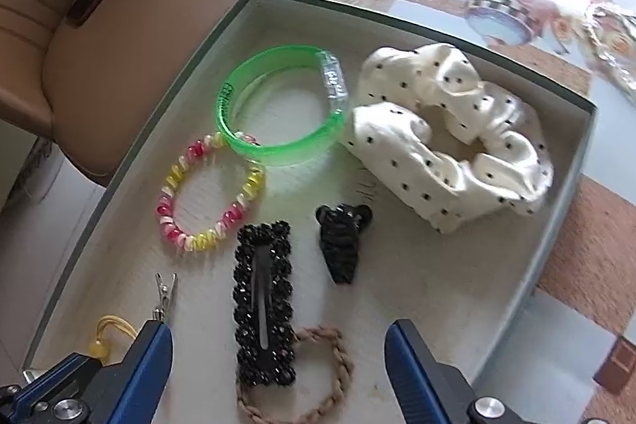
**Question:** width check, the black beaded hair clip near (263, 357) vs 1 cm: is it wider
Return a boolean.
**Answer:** true

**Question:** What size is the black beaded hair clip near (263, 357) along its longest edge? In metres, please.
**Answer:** Around 0.079 m, longest side.

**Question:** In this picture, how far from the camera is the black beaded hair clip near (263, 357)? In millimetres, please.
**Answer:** The depth is 186 mm.

